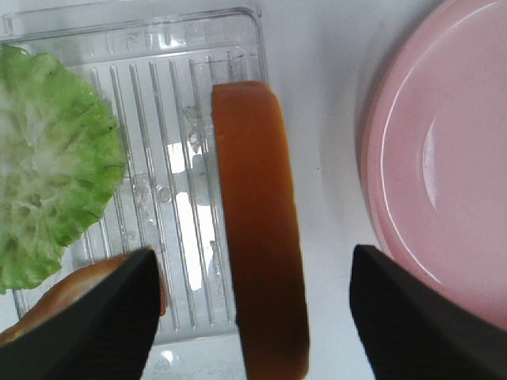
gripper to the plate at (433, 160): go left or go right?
right
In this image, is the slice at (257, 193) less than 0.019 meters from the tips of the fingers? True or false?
false
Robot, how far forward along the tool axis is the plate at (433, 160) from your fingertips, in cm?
11.5
